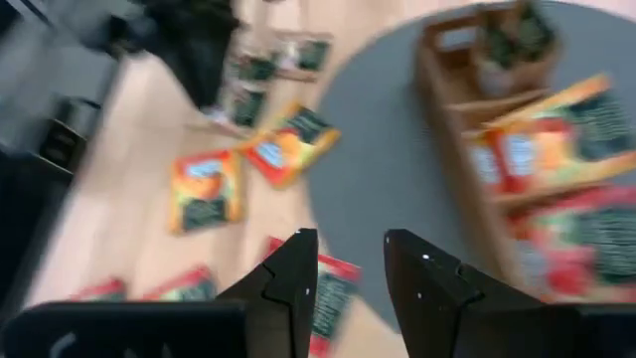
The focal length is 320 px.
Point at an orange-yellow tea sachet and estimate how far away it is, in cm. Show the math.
Position in the image: (283, 149)
Endpoints: (259, 170), (318, 117)
Apparent size = √((318 - 259)² + (170 - 117)²) = 79 px
Physical size ≈ 7.7 cm
Depth = focal length · physical size / apparent size = 320 · 7.7 / 79 = 31.2 cm
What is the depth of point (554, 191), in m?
0.20
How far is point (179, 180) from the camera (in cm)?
30.1
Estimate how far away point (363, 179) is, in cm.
27.4
